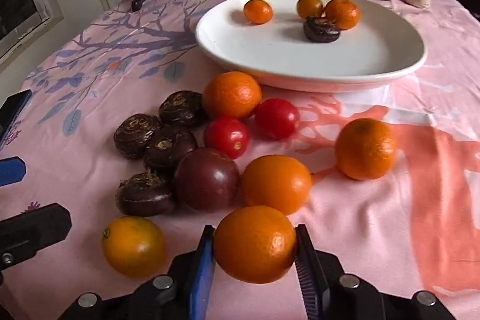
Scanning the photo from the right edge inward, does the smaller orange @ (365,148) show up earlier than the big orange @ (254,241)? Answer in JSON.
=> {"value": "yes"}
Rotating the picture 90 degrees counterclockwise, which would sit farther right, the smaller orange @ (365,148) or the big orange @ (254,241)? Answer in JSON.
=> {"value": "the big orange"}
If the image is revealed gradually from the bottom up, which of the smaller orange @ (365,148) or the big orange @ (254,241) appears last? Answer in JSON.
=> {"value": "the smaller orange"}
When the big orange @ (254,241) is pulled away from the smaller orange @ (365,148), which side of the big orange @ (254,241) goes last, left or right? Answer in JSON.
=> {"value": "right"}
